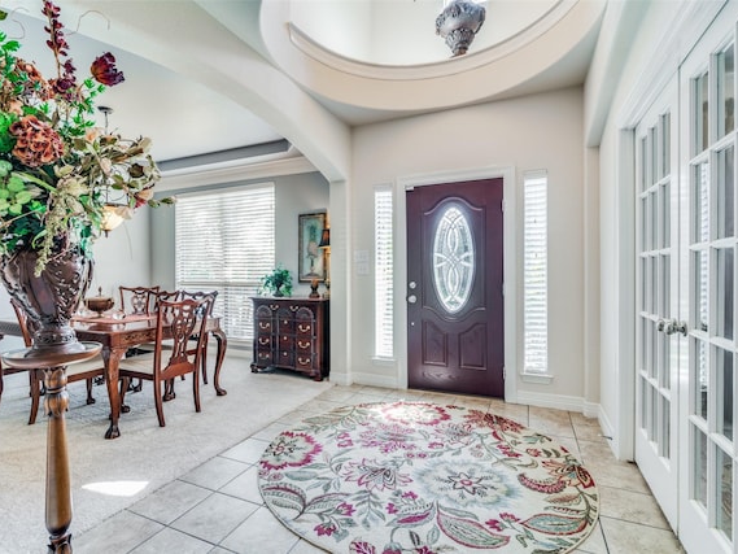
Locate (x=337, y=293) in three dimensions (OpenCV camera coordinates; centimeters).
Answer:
(-35, 19, 433)

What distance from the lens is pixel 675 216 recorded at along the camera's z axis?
6.22ft

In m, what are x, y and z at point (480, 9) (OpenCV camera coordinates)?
(1.01, -2.43, 3.62)

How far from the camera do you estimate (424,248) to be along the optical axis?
4046 mm

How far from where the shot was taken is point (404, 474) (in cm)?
240

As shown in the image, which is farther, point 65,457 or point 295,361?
point 295,361

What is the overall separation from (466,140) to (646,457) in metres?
2.89

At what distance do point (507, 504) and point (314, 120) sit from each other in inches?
133

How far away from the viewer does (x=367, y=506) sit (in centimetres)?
206

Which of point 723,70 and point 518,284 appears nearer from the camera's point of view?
point 723,70

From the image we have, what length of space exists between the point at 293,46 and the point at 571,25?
7.02ft

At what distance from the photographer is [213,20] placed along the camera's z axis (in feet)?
8.63

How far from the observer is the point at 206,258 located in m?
5.97

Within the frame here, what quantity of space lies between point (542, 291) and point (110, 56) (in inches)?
139

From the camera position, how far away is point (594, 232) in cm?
336

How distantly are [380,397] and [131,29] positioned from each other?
11.3ft

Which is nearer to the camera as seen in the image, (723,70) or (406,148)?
(723,70)

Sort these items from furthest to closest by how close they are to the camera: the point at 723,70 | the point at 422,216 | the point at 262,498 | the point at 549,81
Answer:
1. the point at 422,216
2. the point at 549,81
3. the point at 262,498
4. the point at 723,70

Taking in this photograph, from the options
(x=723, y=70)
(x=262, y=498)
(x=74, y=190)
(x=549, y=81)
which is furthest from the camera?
(x=549, y=81)

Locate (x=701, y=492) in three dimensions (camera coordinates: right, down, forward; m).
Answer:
(1.35, 0.88, 1.67)

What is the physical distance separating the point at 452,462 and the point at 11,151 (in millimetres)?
2633

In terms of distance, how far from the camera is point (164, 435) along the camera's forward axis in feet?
9.49

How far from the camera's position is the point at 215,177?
5.78 metres
